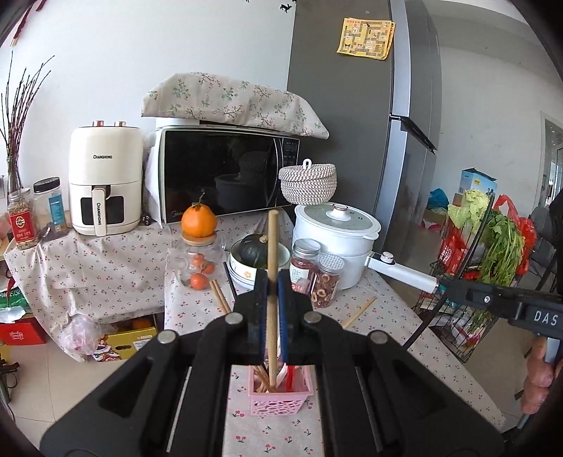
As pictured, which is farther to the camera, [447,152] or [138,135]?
[447,152]

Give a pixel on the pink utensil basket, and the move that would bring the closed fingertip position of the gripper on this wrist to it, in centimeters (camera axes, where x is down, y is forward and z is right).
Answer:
(282,399), offset (18.2, 6.6, 1.2)

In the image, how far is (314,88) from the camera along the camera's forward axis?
0.80 metres

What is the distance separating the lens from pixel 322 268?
44.1 cm

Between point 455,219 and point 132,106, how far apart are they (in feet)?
3.48

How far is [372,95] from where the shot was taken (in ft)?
2.02

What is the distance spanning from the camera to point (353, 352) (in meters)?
0.06

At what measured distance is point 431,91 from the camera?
69.9 centimetres

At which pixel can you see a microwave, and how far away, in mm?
[225,183], 596 mm

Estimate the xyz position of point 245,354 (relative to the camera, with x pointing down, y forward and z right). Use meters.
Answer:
(0.046, 0.064, -0.009)

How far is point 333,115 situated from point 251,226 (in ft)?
1.77

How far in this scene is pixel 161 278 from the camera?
577 millimetres

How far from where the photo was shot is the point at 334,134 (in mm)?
784

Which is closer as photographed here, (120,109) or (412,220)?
(120,109)

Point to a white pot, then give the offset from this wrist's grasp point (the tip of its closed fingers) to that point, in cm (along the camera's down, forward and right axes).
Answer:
[336, 243], offset (1.4, 33.8, 14.5)

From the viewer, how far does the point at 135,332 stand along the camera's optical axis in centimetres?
48.6

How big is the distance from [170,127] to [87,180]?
0.840 feet

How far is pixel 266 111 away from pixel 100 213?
0.52 metres

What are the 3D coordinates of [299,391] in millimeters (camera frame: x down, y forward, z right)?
(224, 219, 37)

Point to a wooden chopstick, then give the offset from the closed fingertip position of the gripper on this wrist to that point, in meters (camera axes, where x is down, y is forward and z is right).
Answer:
(272, 246), offset (-0.019, 0.004, 0.000)

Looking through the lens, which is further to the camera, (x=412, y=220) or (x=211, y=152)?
(x=412, y=220)
